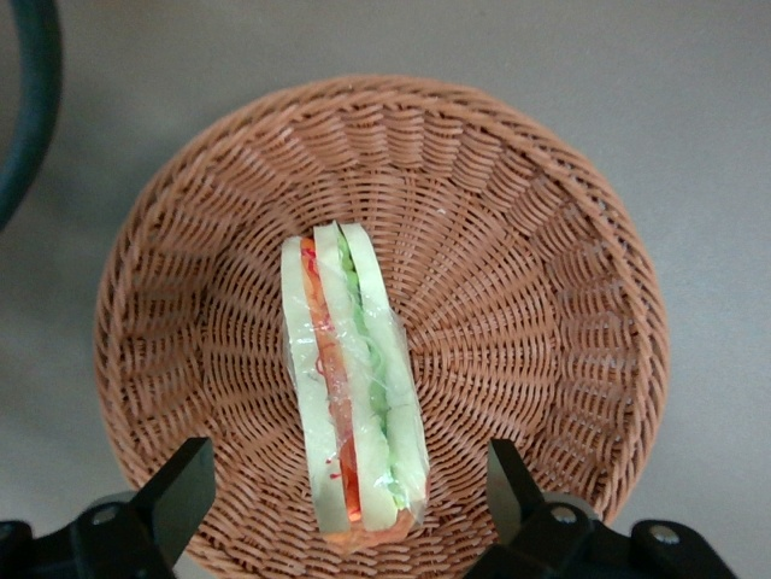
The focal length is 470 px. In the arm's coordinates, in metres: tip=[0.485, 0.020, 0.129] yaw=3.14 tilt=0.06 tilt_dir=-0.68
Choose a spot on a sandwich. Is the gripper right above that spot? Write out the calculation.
Sandwich: pixel (352, 385)
Going straight down, the gripper lands at: (360, 420)
Error right in the picture: about -0.004 m
Error up in the picture: about 0.011 m
Picture right, in the arm's axes = (cos(yaw), sin(yaw)) = (cos(3.14), sin(3.14)) = (-1.000, 0.002)
Picture up, in the arm's axes = (-sin(yaw), cos(yaw)) = (-0.002, -1.000)
Move = error right * picture right + error up * picture up = -0.004 * (-1.000, 0.002) + 0.011 * (-0.002, -1.000) = (0.004, -0.011) m
Goal = tip + move = (0.485, 0.020) + (0.004, -0.011) = (0.489, 0.009) m
Length of the move = sqrt(0.004^2 + (-0.011)^2) = 0.012 m
Lined up (within 0.02 m)? 0.012 < 0.02, so yes
